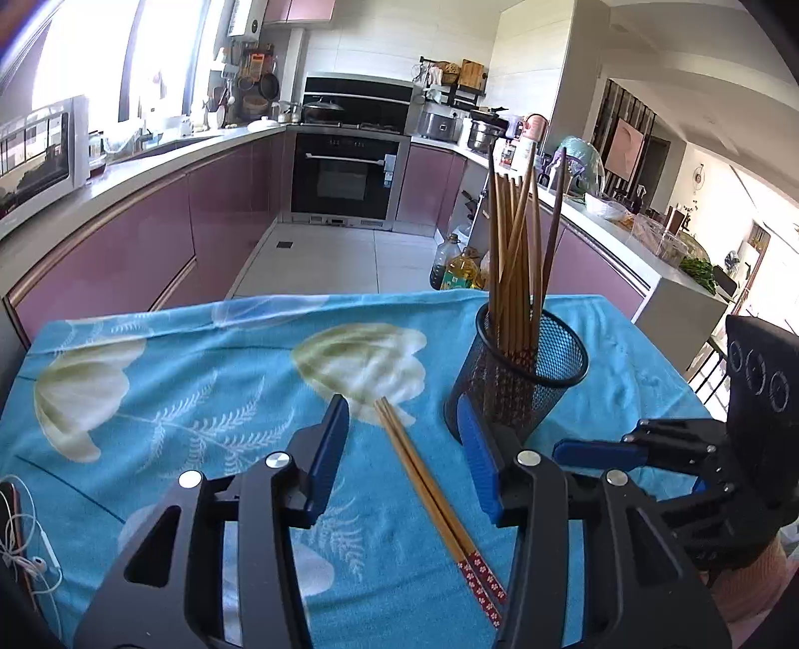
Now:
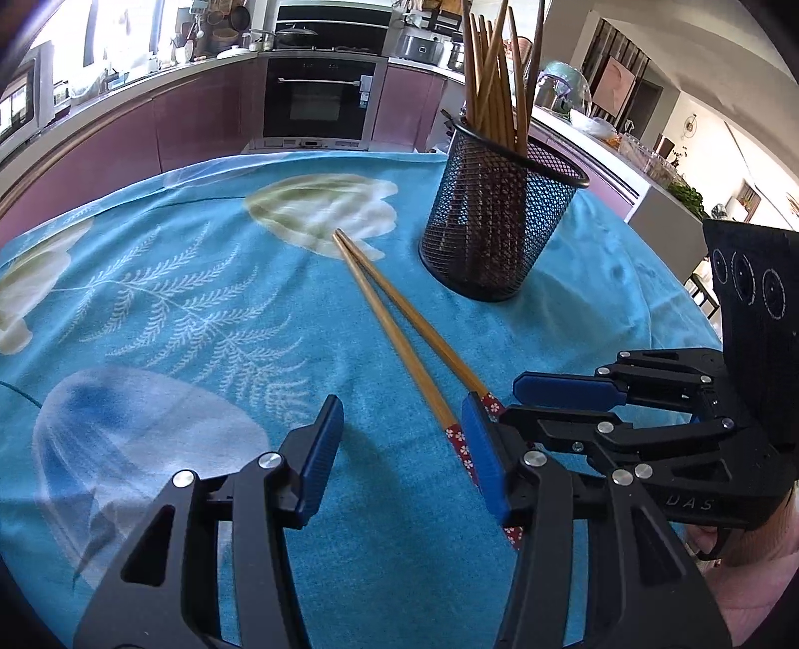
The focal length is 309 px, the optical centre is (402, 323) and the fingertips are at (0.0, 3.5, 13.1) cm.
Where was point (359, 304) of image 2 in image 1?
[397, 469]
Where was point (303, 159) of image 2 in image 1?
[341, 306]
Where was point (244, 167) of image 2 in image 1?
[288, 314]
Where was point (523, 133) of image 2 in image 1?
[536, 325]
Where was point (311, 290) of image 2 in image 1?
[359, 457]
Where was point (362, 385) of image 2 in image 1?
[399, 533]
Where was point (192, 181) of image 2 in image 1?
[240, 323]
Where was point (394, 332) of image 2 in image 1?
[423, 493]
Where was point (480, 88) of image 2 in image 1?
[502, 275]
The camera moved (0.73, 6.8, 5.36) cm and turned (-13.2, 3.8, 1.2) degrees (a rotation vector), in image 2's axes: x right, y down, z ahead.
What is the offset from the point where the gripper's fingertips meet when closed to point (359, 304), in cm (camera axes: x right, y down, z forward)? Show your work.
Match in image 1: (397, 469)
Lens distortion: too large to triangulate
Depth ≈ 17.2 cm
Right of the camera = (x − centre x) × depth ÷ focal length = (359 − 402) × 17.2 ÷ 309 = -2.4 cm
Down from the camera = (y − centre y) × depth ÷ focal length = (304 − 323) × 17.2 ÷ 309 = -1.1 cm
From the fingertips = (right, down, depth) − fingertips = (-2.4, -1.1, 17.2) − (0.0, 3.5, 13.1) = (-2.4, -4.6, 4.1) cm
Between the fingers? no
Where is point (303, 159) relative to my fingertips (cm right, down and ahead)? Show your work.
Match in image 1: (341, 306)
Lens distortion: too large to triangulate
Depth ≈ 25.4 cm
Right of the camera ≈ -9.5 cm
Down from the camera ≈ -15.7 cm
From the fingertips = (right, down, depth) − fingertips = (-9.5, -15.7, 25.4) − (0.0, 3.5, 13.1) = (-9.5, -19.2, 12.3) cm
Between the fingers? no
